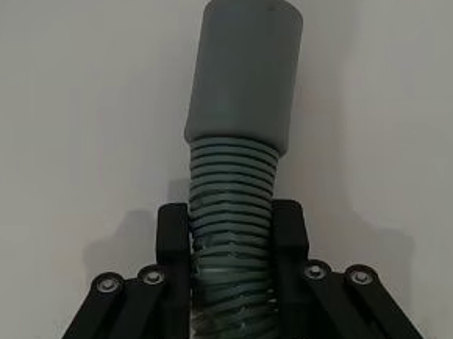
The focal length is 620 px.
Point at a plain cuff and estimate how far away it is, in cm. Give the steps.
Position in the image: (249, 74)
Endpoints: (196, 64), (295, 76)
Size in the image = sqrt((295 - 196)^2 + (76 - 64)^2) = 100 px
Physical size: about 2.7 cm
Distance = focal length * physical size / size in the image = 620 * 2.7 / 100 = 16.7 cm
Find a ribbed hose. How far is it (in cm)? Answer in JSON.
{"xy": [233, 196], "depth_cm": 16.0}
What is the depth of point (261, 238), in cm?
16.0
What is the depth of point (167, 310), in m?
0.148
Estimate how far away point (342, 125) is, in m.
0.162
